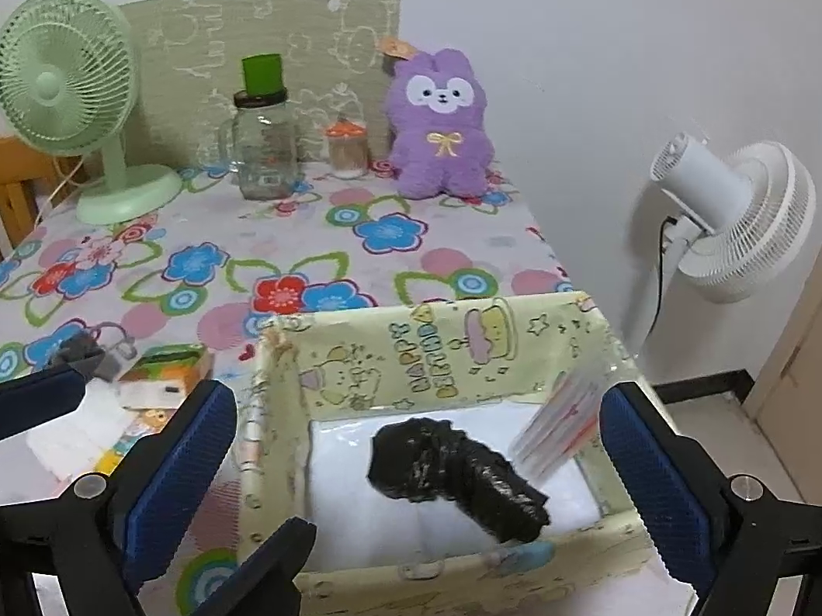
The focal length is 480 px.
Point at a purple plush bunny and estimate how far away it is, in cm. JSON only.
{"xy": [441, 127], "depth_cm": 59.6}
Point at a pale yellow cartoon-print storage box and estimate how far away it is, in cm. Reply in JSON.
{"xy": [421, 352], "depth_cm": 27.7}
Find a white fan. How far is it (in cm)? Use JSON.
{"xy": [732, 220], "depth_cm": 61.7}
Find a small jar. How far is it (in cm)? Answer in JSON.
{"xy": [348, 150], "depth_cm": 64.5}
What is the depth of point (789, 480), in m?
0.912
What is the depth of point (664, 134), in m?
0.752
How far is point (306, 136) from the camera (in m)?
0.712
